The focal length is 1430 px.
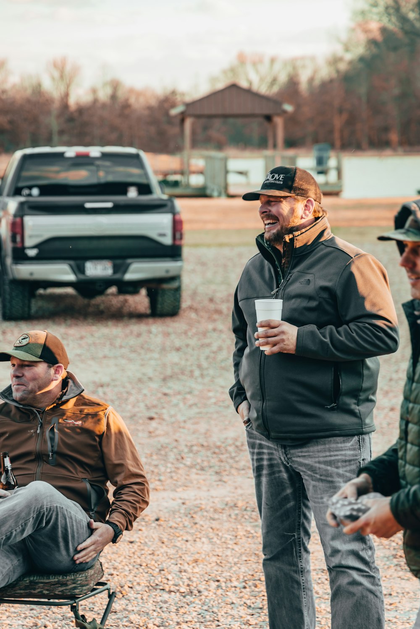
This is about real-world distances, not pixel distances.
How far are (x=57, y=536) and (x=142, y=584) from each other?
1.68 meters

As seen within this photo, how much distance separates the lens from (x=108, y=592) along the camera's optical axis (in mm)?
5408

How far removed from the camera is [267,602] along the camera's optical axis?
5.18 m

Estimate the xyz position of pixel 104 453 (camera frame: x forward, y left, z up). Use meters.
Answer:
(5.42, 0.40, -0.53)

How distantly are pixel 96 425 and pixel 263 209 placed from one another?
1075 millimetres

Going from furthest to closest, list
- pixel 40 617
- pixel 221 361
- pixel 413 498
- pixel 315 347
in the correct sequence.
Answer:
pixel 221 361 → pixel 40 617 → pixel 315 347 → pixel 413 498

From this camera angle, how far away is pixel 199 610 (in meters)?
6.10

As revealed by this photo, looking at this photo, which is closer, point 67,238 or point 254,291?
point 254,291

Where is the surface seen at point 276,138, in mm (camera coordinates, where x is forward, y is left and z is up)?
(55058, -2580, 6786)

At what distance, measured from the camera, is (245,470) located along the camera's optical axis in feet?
30.6

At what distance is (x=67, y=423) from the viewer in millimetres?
5405

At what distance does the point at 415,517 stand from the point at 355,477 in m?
1.43

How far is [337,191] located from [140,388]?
43.5 metres

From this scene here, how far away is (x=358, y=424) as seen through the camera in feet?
16.0

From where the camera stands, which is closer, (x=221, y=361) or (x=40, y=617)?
(x=40, y=617)

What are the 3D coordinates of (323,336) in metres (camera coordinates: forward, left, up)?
(4.74, -0.38, -0.07)

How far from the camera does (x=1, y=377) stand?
13.5 meters

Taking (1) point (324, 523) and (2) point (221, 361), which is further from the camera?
(2) point (221, 361)

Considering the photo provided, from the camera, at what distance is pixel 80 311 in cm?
1938

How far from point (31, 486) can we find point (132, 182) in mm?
13859

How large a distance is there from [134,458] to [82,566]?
2.05 feet

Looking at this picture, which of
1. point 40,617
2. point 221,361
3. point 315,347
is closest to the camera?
point 315,347

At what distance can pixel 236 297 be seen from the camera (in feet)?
18.1
